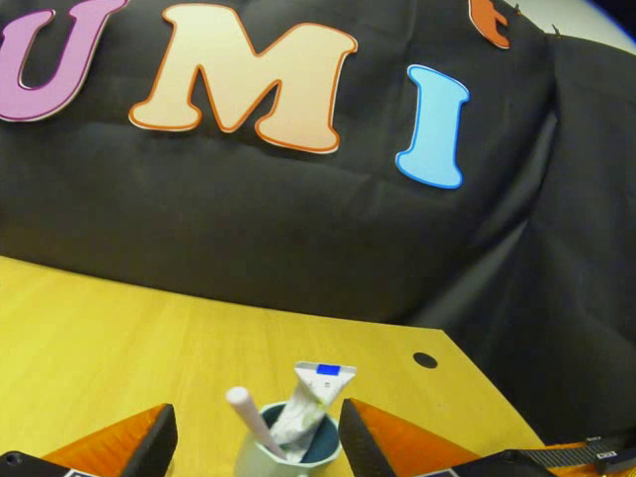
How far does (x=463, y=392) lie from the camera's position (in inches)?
18.73

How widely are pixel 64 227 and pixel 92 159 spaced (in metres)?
0.16

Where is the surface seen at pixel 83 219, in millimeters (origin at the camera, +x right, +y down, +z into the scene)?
(-417, -53, 457)

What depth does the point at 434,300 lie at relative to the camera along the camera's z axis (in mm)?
733

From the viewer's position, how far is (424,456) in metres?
0.08

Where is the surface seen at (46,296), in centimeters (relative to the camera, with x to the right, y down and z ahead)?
(-46.6, 10.1, 39.1)

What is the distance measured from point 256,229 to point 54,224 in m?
0.39

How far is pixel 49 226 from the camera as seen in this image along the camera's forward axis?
1.440 ft

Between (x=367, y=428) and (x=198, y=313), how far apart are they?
48.2 cm

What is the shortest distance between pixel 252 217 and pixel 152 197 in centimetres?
18.1

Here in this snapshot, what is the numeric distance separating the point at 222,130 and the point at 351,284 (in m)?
0.42

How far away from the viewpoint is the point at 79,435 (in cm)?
18.9

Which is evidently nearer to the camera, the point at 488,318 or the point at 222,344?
the point at 222,344

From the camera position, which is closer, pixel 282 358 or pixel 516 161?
pixel 282 358

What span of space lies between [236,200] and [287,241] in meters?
0.13

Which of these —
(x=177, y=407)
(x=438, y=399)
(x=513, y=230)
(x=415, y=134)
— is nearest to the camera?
(x=177, y=407)

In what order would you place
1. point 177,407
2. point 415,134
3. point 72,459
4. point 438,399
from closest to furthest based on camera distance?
1. point 72,459
2. point 177,407
3. point 438,399
4. point 415,134

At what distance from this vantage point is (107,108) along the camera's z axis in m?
0.40

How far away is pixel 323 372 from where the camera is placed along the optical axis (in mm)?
209

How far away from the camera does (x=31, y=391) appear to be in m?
0.20

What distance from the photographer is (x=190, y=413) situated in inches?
11.48

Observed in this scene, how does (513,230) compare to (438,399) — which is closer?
(438,399)

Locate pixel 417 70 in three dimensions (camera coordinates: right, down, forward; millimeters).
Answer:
(216, -388, 537)
